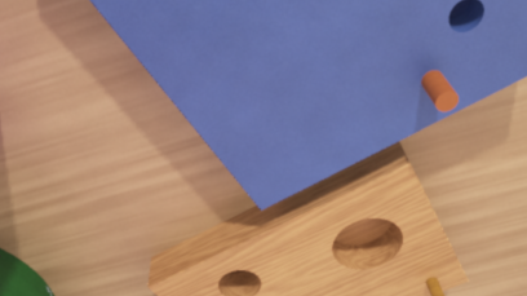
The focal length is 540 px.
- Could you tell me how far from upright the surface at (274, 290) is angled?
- about 90 deg
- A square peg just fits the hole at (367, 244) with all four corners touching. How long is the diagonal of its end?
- about 0.034 metres
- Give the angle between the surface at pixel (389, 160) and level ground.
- about 90 deg
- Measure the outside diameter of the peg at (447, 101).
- about 0.008 metres
